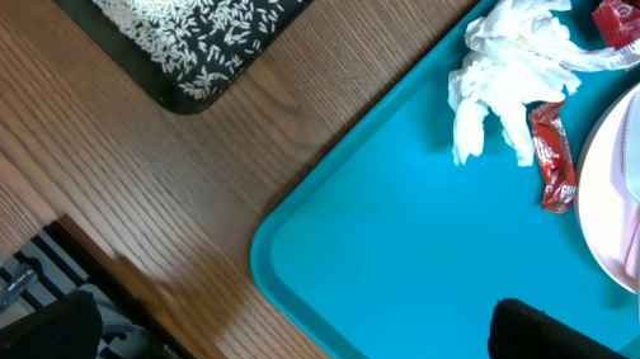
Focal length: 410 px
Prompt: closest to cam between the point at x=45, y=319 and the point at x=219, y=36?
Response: The point at x=45, y=319.

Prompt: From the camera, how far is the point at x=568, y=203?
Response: 30.5 centimetres.

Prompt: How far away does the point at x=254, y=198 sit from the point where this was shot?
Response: 31.7 centimetres.

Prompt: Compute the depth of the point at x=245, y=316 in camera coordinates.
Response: 33.8 centimetres.

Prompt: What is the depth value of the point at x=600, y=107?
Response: 30.8 centimetres.

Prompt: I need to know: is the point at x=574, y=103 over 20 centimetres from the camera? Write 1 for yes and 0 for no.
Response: 1

